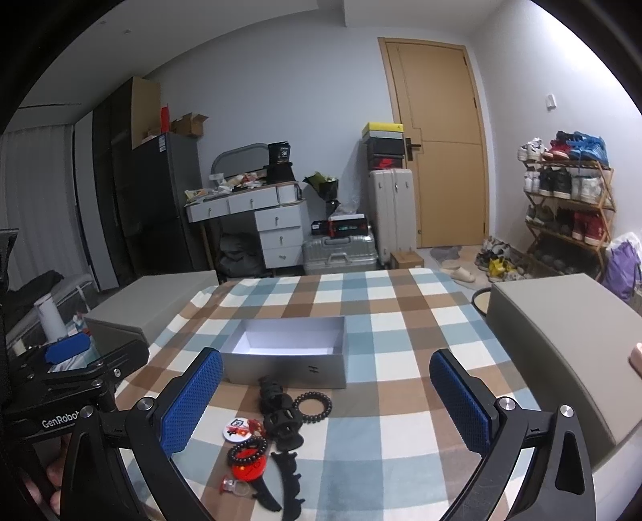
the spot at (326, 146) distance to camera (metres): 1.95
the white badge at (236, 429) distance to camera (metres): 0.26
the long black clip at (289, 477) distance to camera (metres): 0.19
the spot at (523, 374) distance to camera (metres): 0.29
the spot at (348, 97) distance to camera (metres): 1.75
